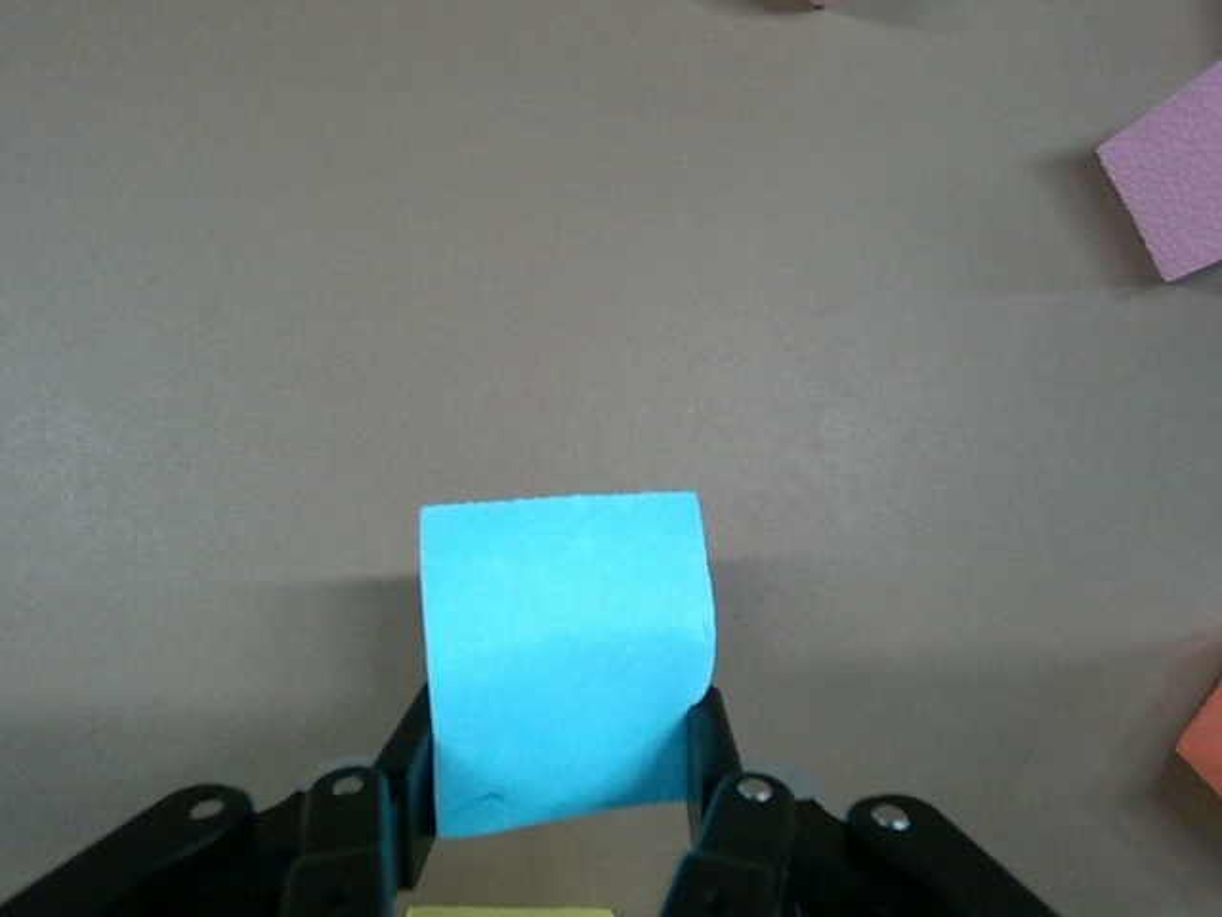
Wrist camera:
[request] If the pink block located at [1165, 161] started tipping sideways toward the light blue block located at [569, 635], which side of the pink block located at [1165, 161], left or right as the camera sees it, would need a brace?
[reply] Left.
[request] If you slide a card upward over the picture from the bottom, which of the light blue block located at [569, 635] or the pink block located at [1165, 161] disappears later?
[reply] The pink block.
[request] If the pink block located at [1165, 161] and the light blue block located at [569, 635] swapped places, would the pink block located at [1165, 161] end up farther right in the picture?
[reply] No.
